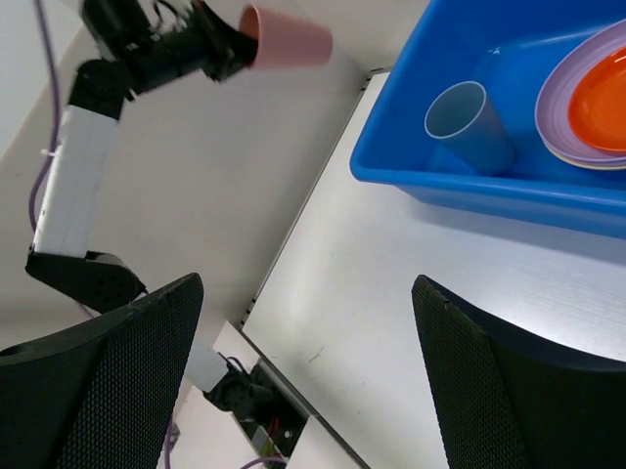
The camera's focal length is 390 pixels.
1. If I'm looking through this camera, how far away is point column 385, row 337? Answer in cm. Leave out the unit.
59
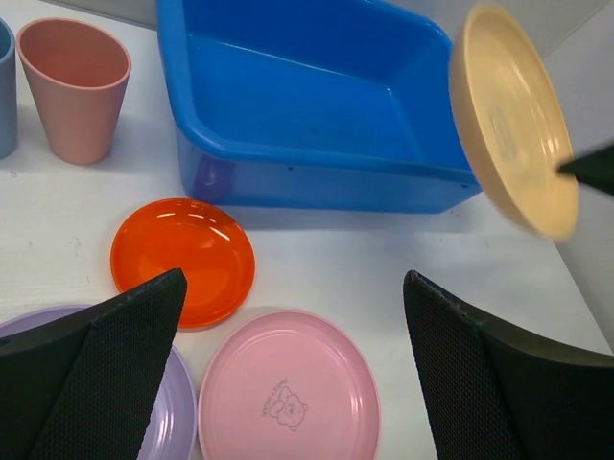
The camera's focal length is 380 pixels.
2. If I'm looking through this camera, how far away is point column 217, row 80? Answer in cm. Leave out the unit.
57
